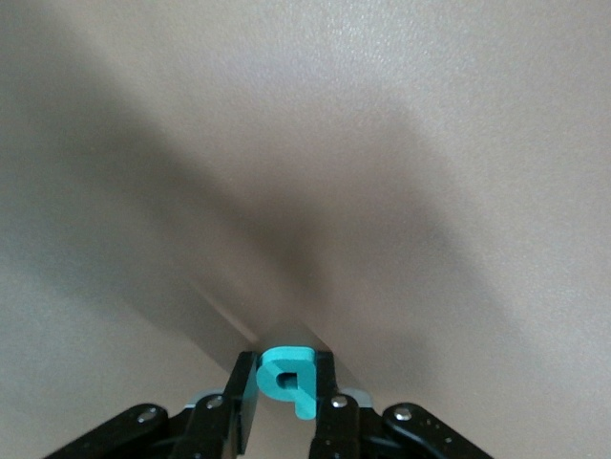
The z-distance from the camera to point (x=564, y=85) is 11.6 cm.
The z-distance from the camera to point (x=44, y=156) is 13.4 cm.
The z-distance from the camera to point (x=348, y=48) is 11.7 cm.
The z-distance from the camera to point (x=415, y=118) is 12.2 cm.
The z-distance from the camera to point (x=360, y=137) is 12.5 cm.
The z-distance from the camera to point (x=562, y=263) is 13.6 cm.
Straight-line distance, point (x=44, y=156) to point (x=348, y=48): 11.5 cm.
